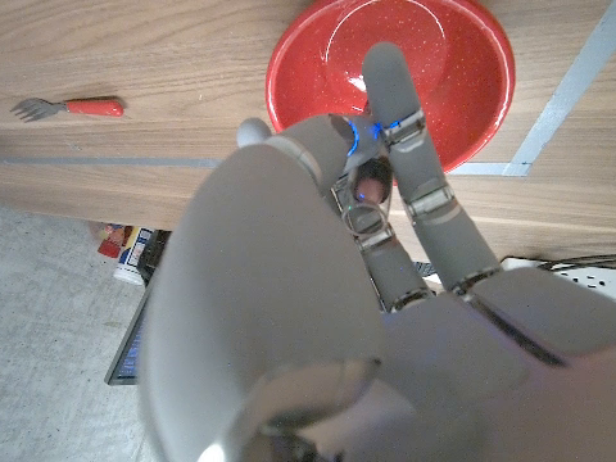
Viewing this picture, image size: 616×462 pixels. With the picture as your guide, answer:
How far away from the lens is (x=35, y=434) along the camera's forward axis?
0.942 m

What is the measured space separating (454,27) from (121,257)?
119.0 centimetres

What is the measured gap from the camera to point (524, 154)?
0.933ft

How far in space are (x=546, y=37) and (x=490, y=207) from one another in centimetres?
20.1

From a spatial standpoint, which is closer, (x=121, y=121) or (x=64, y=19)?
(x=64, y=19)

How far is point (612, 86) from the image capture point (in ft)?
0.713

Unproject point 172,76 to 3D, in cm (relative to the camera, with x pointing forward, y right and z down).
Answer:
(28.5, -13.6, -14.2)

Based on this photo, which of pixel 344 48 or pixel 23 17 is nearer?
pixel 344 48

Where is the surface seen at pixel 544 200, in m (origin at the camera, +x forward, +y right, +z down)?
(0.335, 0.264, -0.030)

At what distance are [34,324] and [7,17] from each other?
104.7cm

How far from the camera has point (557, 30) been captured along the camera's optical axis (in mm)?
194

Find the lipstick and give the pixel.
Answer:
[370, 190]

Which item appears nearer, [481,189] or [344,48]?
[344,48]

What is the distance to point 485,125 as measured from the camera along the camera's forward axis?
0.657ft

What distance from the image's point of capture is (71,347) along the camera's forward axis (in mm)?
1040

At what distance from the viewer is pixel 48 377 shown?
0.969 meters

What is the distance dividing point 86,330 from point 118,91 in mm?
1158

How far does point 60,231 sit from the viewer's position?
980 millimetres
